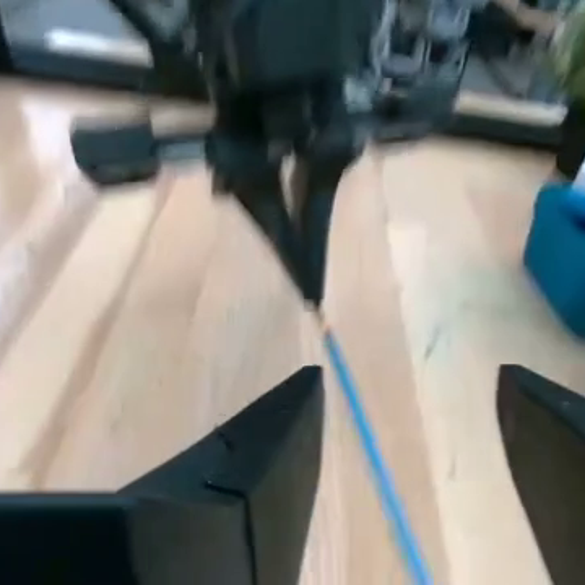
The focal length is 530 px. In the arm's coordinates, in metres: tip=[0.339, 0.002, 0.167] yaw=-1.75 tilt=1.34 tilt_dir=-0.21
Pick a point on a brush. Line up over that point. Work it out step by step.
Brush: at (355, 405)
Going straight down, the gripper lands: below the picture
Offset right in the picture ~ 0.008 m
Offset up in the picture ~ 0.138 m
Picture right, in the arm's axes = (cos(yaw), sin(yaw)) = (cos(-1.75), sin(-1.75)) = (-0.178, -0.984)
Picture up, in the arm's axes = (-sin(yaw), cos(yaw)) = (0.984, -0.178)
Move = offset right * picture right + offset up * picture up = 0.008 * (-0.178, -0.984) + 0.138 * (0.984, -0.178) = (0.134, -0.032) m
Goal = tip + move = (0.339, 0.002) + (0.134, -0.032) = (0.473, -0.030) m
Length of the move = sqrt(0.134**2 + (-0.032)**2) = 0.138 m
Lined up to begin with (within 0.02 m)? 0.138 >= 0.02, so no
